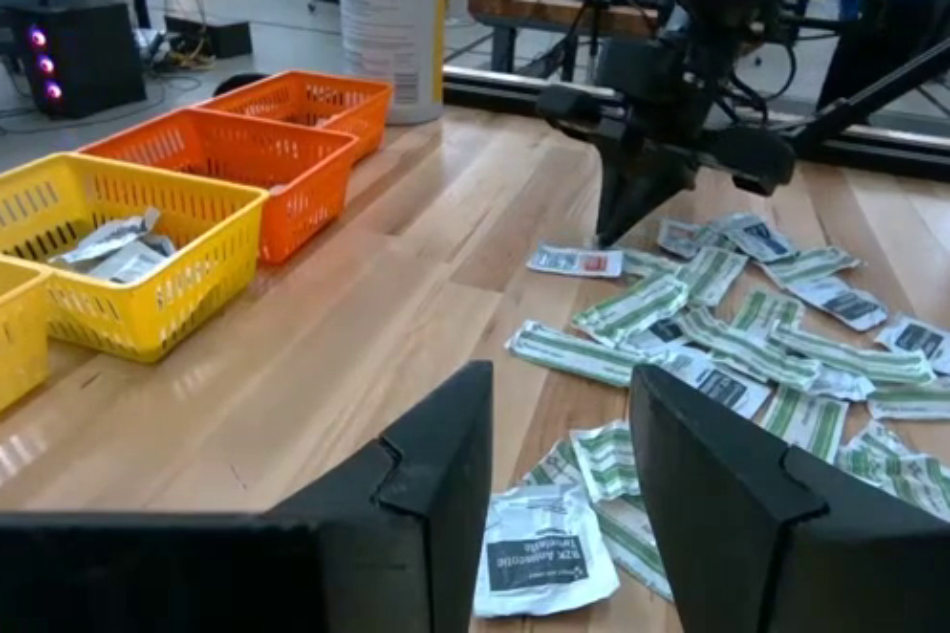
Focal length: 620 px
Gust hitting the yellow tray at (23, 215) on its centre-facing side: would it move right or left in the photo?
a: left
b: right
a

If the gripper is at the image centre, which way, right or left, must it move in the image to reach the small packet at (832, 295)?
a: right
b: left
a

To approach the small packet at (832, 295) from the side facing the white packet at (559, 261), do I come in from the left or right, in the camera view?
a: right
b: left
b

